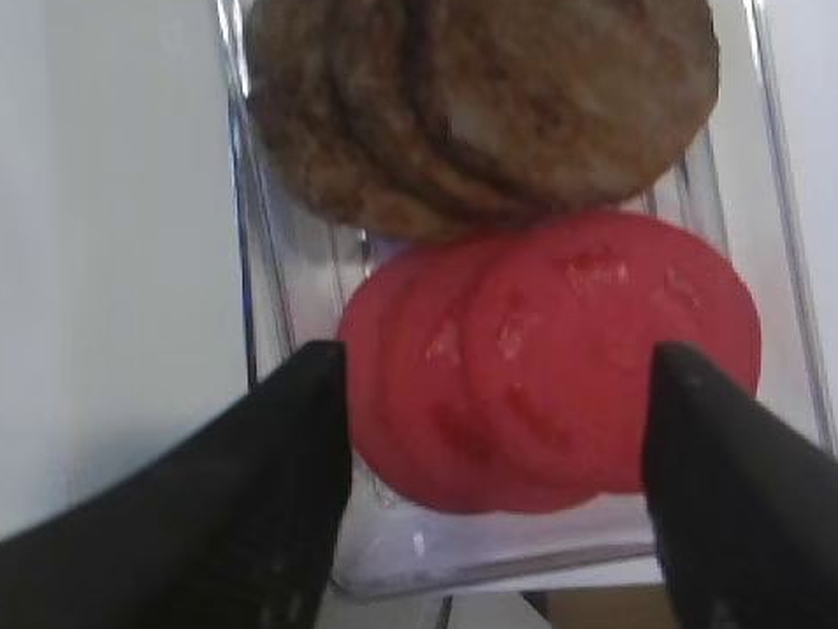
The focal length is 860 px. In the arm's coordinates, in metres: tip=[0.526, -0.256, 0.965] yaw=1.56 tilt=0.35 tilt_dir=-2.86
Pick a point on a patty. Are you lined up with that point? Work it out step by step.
Patty: at (563, 72)
Where the gripper would land: (538, 301)
Error right in the image ≈ 0.006 m
Error up in the image ≈ 0.060 m
Image right, in the arm's axes = (cos(yaw), sin(yaw)) = (cos(1.56), sin(1.56)) = (0.011, 1.000)
Image up, in the arm's axes = (-sin(yaw), cos(yaw)) = (-1.000, 0.011)
Move = error right × image right + error up × image up = 0.006 × (0.011, 1.000) + 0.060 × (-1.000, 0.011) = (-0.060, 0.007) m
Target = tip + move = (0.526, -0.256) + (-0.060, 0.007) = (0.466, -0.249) m
Length of the move = √((-0.060)² + 0.007²) = 0.060 m
Lined up (within 0.02 m)? 0.060 ≥ 0.02, so no
